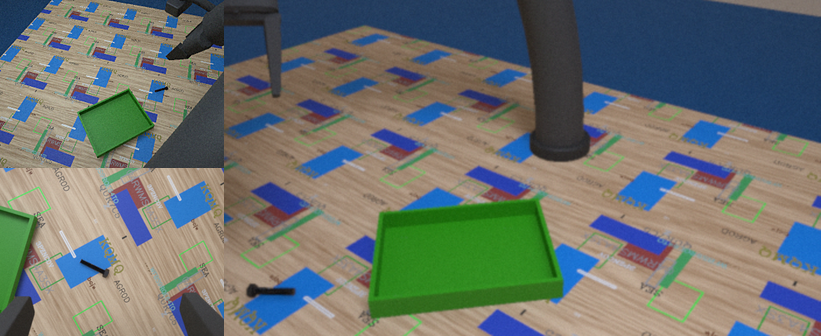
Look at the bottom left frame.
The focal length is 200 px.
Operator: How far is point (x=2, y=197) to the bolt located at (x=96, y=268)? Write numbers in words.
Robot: Seventeen centimetres.
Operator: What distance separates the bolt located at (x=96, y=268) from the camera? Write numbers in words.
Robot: Thirty-one centimetres.
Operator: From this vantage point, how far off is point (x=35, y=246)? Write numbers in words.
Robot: Thirty centimetres.
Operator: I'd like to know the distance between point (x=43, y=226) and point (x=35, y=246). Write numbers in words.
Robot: Three centimetres.
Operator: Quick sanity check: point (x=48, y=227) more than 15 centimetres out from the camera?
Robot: Yes.
